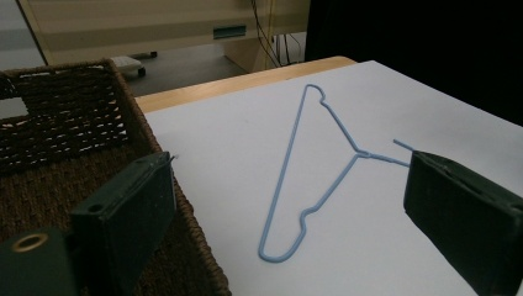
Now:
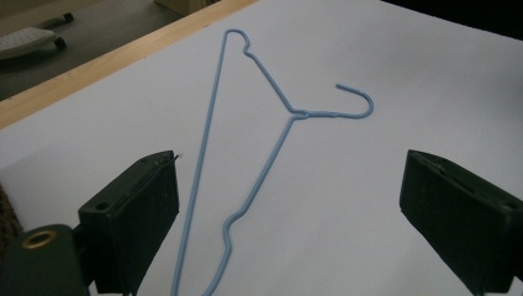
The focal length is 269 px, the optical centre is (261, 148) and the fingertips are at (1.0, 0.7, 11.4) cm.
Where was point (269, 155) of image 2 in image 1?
[338, 176]
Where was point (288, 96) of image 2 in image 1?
[354, 139]
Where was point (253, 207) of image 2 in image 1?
[324, 207]
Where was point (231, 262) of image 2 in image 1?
[305, 238]
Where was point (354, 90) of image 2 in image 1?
[407, 146]
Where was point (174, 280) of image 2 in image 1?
[261, 241]
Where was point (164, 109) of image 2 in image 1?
[257, 127]
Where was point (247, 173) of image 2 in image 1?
[319, 184]
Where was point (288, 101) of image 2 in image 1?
[354, 142]
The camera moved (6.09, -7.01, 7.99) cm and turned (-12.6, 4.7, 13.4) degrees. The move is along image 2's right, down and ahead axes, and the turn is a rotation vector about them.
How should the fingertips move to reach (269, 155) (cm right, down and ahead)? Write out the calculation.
In image 1: (338, 176)
Lens distortion: small
Without the rotation = (338, 176) rotated by (12.6, -4.7, -13.4) degrees = (313, 101)
Disparity in y = 101 - 155 = -54 px
Pixels from centre = 101 - 148 = -47 px
Depth = (focal length × move down - pixels from centre × move ahead) / disparity = (269 × (-7.01) - (-47) × 7.99) / (-54) = (-1885.69 - (-375.53)) / (-54) = -1510.16 / (-54) = 28.0 cm
Right of the camera = (x - centre x) × depth / focal length = (269 - 261) × 28.0 / 269 = 0.8 cm
Down from the camera = (y - centre y) × depth / focal length = (155 - 148) × 28.0 / 269 = 0.7 cm
Offset = (right, down, depth) - fingertips = (0.8, 0.7, 28.0) - (1.0, 0.7, 11.4) = (-0.2, 0.0, 16.6) cm
Between the fingers? no
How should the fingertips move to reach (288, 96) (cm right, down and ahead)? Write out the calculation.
In image 1: (354, 139)
Lens distortion: small
Without the rotation = (354, 139) rotated by (12.6, -4.7, -13.4) degrees = (322, 60)
Disparity in y = 60 - 96 = -36 px
Pixels from centre = 60 - 148 = -88 px
Depth = (focal length × move down - pixels from centre × move ahead) / disparity = (269 × (-7.01) - (-88) × 7.99) / (-36) = (-1885.69 - (-703.12)) / (-36) = -1182.57 / (-36) = 32.8 cm
Right of the camera = (x - centre x) × depth / focal length = (288 - 261) × 32.8 / 269 = 3.3 cm
Down from the camera = (y - centre y) × depth / focal length = (96 - 148) × 32.8 / 269 = -6.3 cm
Offset = (right, down, depth) - fingertips = (3.3, -6.3, 32.8) - (1.0, 0.7, 11.4) = (2.3, -7.0, 21.4) cm
Between the fingers? no
